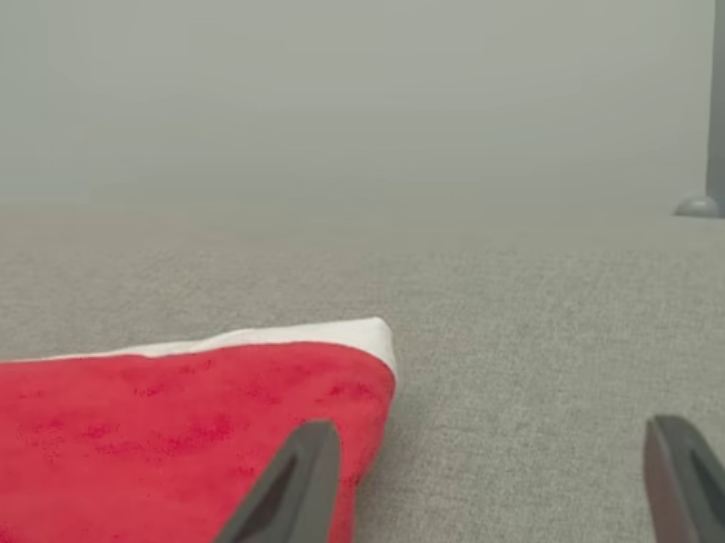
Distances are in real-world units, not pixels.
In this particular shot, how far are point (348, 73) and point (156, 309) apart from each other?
405mm

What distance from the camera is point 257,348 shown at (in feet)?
0.851

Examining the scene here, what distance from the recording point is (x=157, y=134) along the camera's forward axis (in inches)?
33.34

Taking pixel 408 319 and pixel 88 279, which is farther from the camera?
pixel 88 279

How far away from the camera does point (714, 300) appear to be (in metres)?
0.304

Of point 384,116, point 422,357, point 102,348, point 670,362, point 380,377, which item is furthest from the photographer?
point 384,116

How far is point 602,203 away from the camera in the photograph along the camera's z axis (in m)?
0.684

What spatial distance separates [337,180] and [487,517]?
23.36 inches

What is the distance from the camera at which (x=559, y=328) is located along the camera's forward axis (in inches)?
11.95

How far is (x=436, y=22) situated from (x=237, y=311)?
0.399 m

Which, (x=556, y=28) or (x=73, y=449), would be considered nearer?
(x=73, y=449)

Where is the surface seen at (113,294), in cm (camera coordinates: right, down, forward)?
(-12.6, 1.4, 41.2)

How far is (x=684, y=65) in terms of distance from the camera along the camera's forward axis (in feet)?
1.986

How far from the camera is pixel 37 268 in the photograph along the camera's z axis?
0.464 m

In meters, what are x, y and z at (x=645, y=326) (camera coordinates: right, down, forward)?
(0.113, 0.022, 0.294)

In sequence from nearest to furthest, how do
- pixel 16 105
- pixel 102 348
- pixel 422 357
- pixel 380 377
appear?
pixel 380 377 < pixel 422 357 < pixel 102 348 < pixel 16 105

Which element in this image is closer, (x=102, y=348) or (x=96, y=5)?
(x=102, y=348)

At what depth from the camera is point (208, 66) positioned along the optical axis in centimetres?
78.0

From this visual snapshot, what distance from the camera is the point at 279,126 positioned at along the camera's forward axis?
0.784 metres

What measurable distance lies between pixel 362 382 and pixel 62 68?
0.718 meters

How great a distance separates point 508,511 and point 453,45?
1.717 ft

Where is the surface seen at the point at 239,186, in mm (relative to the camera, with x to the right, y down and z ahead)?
(-126, -85, 841)

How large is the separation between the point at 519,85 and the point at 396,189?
162 millimetres
